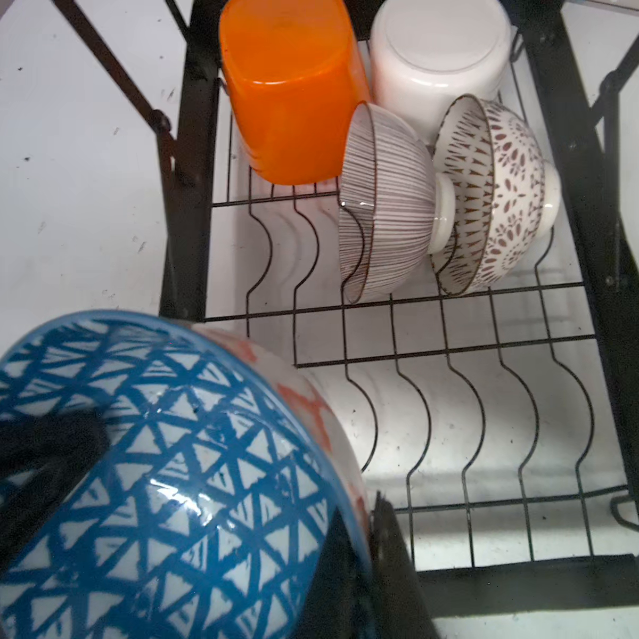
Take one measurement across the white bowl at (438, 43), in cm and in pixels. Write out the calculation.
Real size ≈ 9.2 cm
Opposite edges: (373, 72), (503, 72)
Size in pixels = 503 - 373 = 130 px
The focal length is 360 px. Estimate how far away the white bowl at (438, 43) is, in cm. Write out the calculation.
Distance from the camera = focal length * real size / size in pixels = 360 * 9.2 / 130 = 25.5 cm
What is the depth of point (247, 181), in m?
0.32
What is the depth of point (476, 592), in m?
0.19
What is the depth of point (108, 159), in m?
0.34
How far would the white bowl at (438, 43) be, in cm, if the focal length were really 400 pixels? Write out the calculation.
Distance from the camera = focal length * real size / size in pixels = 400 * 9.2 / 130 = 28.3 cm
